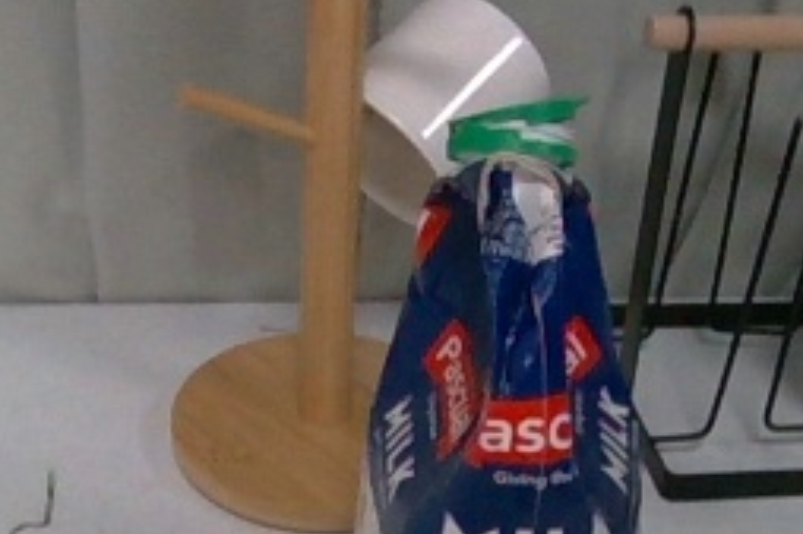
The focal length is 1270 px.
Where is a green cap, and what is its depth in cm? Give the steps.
Position in the image: (539, 131)
Edges: (450, 132), (573, 132)
Size in pixels = 573 - 450 = 123 px
Actual size: about 2.9 cm
Distance = focal length * actual size / size in pixels = 1270 * 2.9 / 123 = 29.9 cm
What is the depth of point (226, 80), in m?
0.538
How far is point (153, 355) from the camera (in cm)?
58.8
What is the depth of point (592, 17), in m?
0.536
